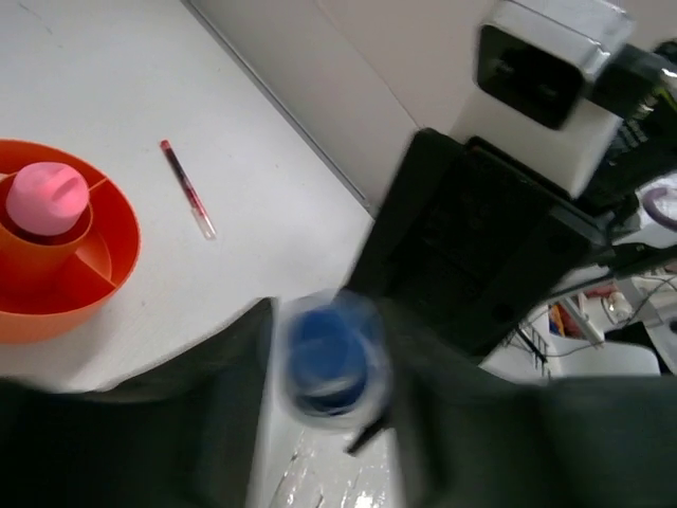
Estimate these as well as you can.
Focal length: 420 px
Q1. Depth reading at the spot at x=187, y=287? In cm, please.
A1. About 47.5 centimeters.

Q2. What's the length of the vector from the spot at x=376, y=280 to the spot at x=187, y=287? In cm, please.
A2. About 35.7 centimeters.

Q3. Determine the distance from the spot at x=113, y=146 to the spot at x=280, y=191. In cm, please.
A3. About 24.4 centimeters.

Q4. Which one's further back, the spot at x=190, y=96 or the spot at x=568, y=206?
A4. The spot at x=190, y=96.

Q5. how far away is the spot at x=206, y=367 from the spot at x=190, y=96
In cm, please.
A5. About 61.5 centimeters.

